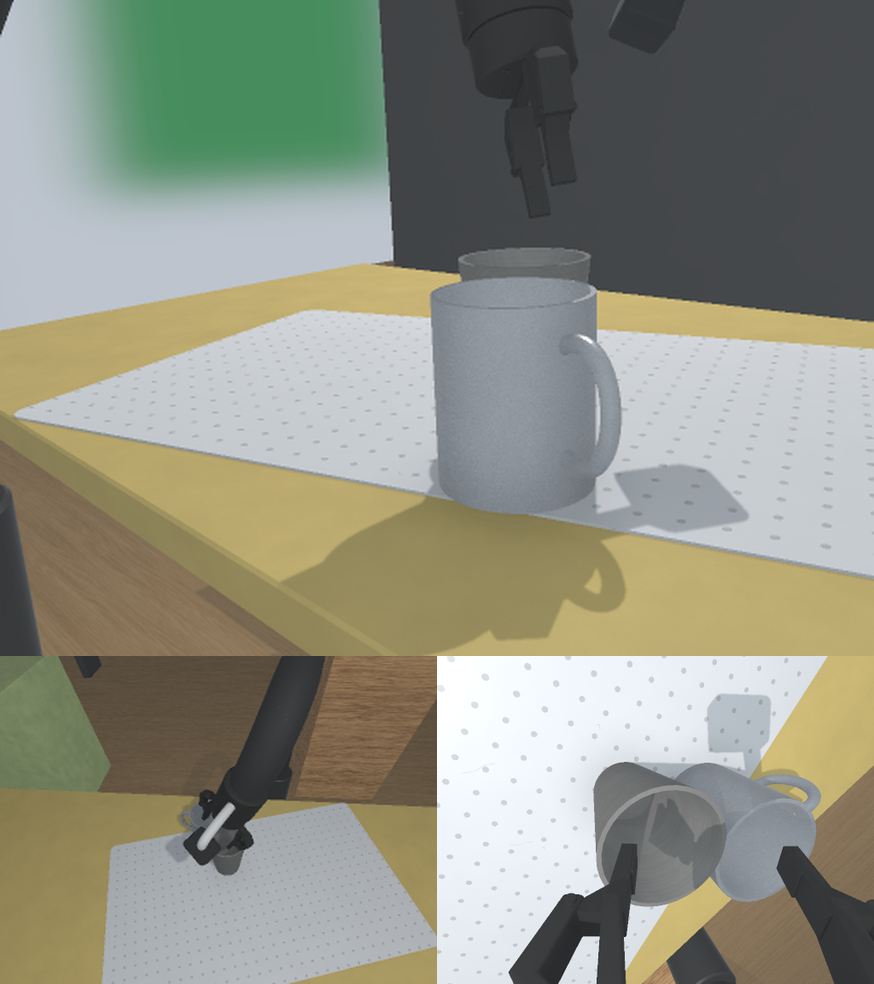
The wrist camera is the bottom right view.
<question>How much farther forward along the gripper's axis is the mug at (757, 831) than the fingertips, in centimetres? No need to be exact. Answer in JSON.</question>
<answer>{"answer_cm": 13}</answer>
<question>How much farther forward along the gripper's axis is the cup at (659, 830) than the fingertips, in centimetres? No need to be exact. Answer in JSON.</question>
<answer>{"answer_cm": 10}</answer>
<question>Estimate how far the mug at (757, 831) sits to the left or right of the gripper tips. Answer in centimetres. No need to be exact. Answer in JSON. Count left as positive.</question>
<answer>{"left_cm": -8}</answer>
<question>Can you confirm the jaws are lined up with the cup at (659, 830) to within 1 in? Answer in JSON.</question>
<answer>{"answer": false}</answer>
